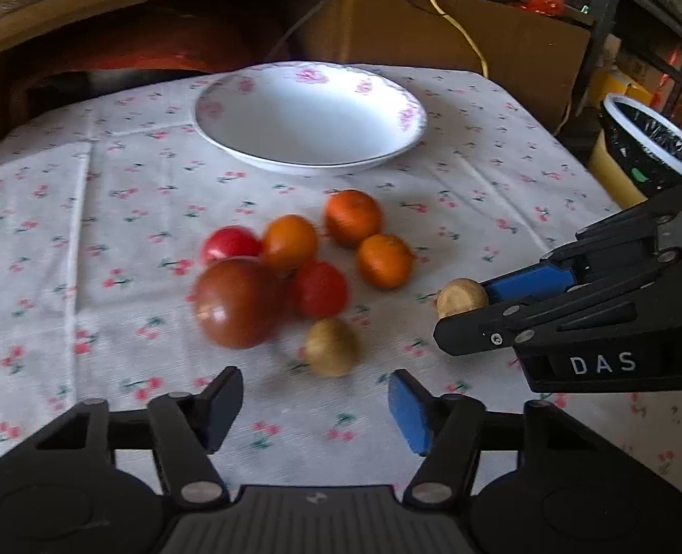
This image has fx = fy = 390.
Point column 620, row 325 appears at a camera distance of 8.0 centimeters.
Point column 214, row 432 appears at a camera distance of 9.5 centimeters.
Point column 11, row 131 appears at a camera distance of 27.9 centimeters.
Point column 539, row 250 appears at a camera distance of 24.9 centimeters.
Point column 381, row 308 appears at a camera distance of 20.6 centimeters.
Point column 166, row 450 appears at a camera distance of 6.8 centimeters.
